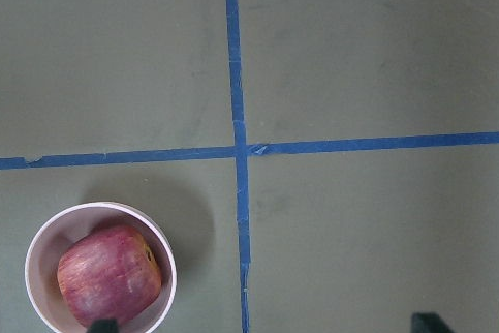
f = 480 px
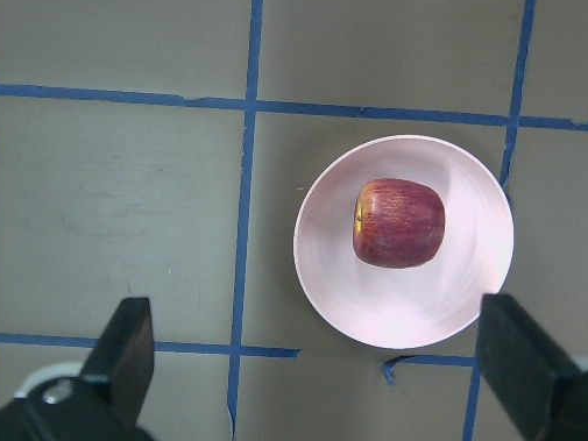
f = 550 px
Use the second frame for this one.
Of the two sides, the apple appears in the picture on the right.
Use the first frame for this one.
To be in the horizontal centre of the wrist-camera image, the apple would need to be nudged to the right.
